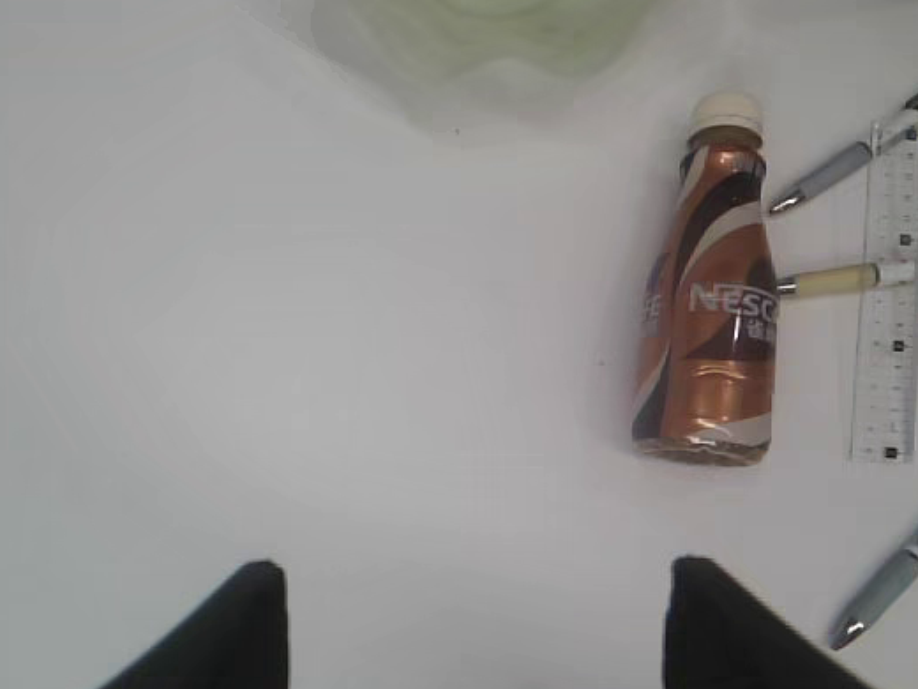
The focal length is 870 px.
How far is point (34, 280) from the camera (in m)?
0.41
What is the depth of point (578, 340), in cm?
41.0
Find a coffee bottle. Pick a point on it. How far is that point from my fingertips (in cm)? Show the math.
Where the fingertips would meet: pixel (479, 623), depth: about 12.0 cm
Coffee bottle: pixel (712, 299), depth: about 35.7 cm
Forward = object depth - fingertip depth = 35.7 - 12.0 = 23.7 cm
Right of the fingertips: about 10.0 cm
Down from the fingertips: about -7.1 cm
Total distance = sqrt(forward^2 + right^2 + down^2) = sqrt(23.7^2 + 10.0^2 + (-7.1)^2) = 26.7 cm
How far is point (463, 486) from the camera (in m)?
0.40
